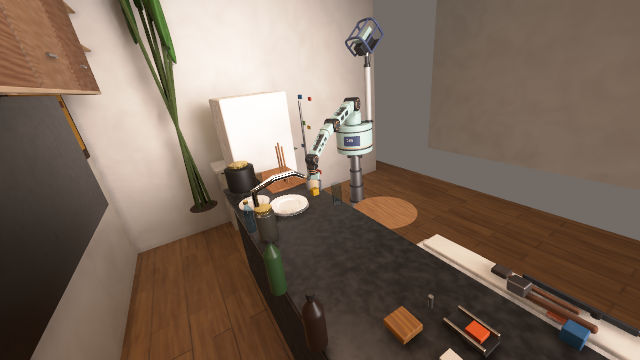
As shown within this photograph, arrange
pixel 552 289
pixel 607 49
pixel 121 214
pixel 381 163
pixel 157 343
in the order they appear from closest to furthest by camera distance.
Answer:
pixel 552 289
pixel 157 343
pixel 121 214
pixel 607 49
pixel 381 163

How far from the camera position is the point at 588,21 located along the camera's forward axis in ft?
9.960

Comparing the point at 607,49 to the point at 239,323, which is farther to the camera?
the point at 607,49

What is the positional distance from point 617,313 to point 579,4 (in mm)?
3576

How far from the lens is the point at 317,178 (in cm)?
177.7

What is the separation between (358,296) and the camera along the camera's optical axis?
972 mm

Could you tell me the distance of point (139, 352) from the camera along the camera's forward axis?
180.0 cm

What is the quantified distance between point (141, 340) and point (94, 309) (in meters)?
0.455

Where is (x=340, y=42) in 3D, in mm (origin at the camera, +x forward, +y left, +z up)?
(3525, -293, 1963)

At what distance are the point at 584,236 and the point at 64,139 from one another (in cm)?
450.5

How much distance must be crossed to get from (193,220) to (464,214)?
3.375 metres

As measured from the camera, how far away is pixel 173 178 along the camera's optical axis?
9.571 feet

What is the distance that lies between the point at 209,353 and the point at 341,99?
3395 mm

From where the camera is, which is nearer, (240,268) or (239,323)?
(239,323)

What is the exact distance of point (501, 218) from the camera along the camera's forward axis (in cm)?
282.9

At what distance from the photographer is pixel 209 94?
2865 mm

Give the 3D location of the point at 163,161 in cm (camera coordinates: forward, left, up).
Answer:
(281.6, 178.5, 21.1)

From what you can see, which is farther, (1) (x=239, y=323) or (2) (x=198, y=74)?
(2) (x=198, y=74)

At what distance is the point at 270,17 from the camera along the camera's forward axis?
296.8cm

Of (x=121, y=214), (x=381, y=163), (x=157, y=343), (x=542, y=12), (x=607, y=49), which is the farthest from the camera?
(x=381, y=163)

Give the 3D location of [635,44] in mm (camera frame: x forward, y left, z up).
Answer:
(2791, -3566, 1532)

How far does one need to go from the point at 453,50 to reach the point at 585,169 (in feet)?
9.022

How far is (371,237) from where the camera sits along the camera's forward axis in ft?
4.295
